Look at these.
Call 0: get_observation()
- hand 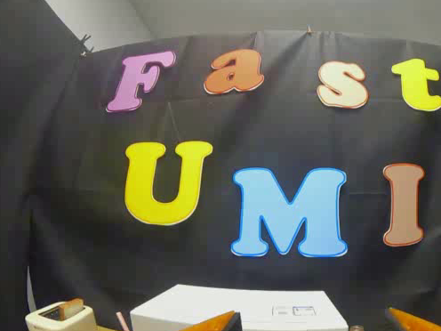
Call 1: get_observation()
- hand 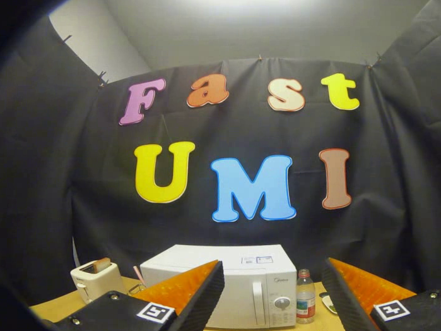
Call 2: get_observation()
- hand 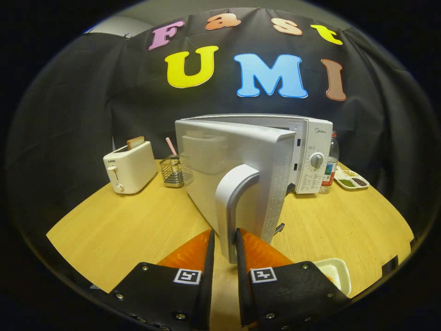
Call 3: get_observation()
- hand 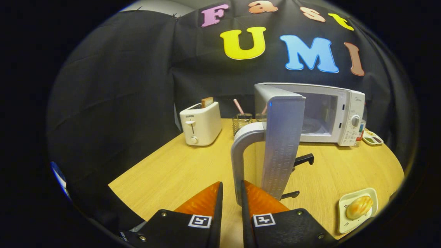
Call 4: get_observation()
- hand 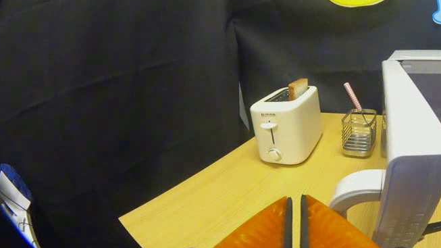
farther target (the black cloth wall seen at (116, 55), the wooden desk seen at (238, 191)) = black cloth wall
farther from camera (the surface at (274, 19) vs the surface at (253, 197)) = surface at (274, 19)
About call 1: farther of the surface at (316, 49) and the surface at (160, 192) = surface at (316, 49)
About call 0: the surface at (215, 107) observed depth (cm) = 101.3
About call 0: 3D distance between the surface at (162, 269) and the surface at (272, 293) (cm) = 38.3
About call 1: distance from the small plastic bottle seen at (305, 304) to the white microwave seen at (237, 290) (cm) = 18.5
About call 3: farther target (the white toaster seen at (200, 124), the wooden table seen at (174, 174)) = white toaster
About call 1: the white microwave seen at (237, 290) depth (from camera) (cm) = 39.7
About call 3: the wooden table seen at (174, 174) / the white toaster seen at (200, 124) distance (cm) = 23.0
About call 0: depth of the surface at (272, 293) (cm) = 63.4
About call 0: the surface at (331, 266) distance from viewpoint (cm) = 74.8
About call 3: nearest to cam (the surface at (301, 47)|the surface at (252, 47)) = surface at (301, 47)
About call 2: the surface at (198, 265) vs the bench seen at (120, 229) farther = bench seen at (120, 229)
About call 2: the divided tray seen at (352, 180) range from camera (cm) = 40.5
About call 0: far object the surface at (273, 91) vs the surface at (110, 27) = surface at (110, 27)
